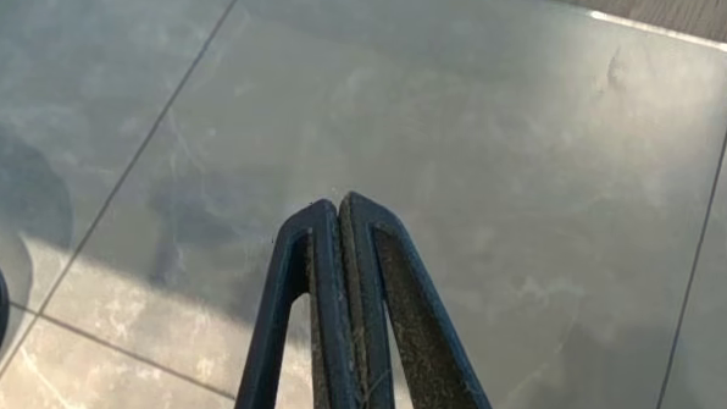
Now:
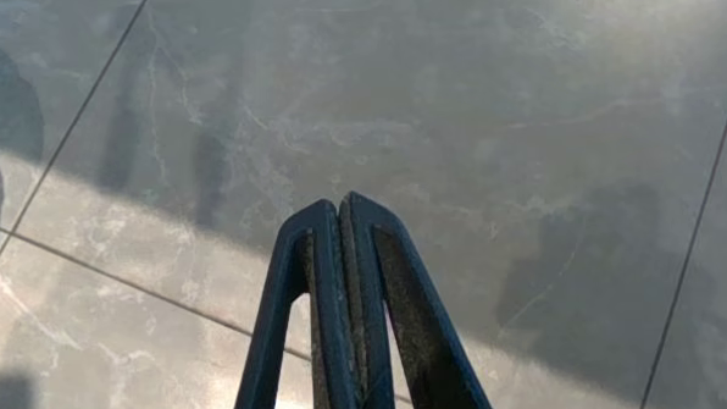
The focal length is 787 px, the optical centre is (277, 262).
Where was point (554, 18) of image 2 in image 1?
[542, 122]
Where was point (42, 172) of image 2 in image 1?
[69, 259]
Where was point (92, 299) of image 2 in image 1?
[111, 376]
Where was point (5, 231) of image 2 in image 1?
[33, 312]
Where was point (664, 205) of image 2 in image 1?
[651, 289]
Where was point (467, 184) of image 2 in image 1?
[466, 270]
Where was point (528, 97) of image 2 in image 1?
[520, 191]
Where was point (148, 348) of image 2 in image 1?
out of view
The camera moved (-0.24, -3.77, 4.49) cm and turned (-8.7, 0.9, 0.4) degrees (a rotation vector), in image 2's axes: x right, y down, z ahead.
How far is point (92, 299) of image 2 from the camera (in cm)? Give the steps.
In image 1: (111, 376)
Lens distortion: small
With the camera's turn undone = (111, 376) rotated by (8.7, -0.9, -0.4) degrees = (100, 257)
Disparity in y = 257 - 299 = -42 px
Pixels from centre = 257 - 262 = -5 px
Depth = (focal length * move down - pixels from centre * move ahead) / disparity = (787 * (-3.77) - (-5) * 4.49) / (-42) = (-2966.99 - (-22.45)) / (-42) = -2944.54 / (-42) = 70.1 cm
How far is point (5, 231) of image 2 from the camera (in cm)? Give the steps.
In image 1: (33, 312)
Lens distortion: small
With the camera's turn undone = (33, 312) rotated by (8.7, -0.9, -0.4) degrees = (19, 194)
Disparity in y = 194 - 231 = -37 px
Pixels from centre = 194 - 262 = -68 px
Depth = (focal length * move down - pixels from centre * move ahead) / disparity = (787 * (-3.77) - (-68) * 4.49) / (-37) = (-2966.99 - (-305.32)) / (-37) = -2661.67 / (-37) = 71.9 cm
